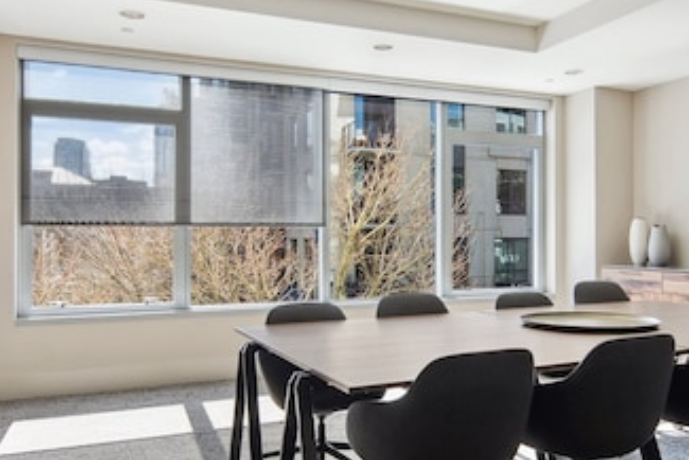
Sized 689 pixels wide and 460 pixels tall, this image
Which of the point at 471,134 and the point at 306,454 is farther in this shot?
the point at 471,134

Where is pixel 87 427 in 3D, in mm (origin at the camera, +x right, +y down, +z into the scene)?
(-1574, 1231, 4450)

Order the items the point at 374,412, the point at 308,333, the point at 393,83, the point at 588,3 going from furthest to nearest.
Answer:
the point at 393,83 > the point at 588,3 > the point at 308,333 > the point at 374,412

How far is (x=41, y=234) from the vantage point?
5.61 m

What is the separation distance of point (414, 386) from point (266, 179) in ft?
13.9

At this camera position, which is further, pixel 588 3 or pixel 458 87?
pixel 458 87

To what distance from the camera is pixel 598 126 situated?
6.63m

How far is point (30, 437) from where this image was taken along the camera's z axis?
4249 mm

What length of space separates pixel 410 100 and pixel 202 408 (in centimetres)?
349

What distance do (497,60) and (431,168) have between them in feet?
4.53

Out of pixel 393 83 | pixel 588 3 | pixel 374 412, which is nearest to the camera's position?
pixel 374 412

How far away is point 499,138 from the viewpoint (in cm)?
699

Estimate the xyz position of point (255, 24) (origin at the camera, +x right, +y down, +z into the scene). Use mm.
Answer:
(-589, -1398, 4947)

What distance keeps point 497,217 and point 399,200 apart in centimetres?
110

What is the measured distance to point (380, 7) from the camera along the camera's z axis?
505 centimetres

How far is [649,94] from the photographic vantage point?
6633 millimetres

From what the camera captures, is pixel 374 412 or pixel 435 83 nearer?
pixel 374 412

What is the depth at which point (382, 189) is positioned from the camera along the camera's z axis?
21.8ft

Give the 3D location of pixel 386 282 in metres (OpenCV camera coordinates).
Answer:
(0.42, 0.51, 6.63)

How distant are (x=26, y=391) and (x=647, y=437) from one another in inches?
177

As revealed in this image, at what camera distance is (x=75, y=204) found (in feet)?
18.3

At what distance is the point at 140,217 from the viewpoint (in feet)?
18.7

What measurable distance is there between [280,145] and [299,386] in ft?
13.4
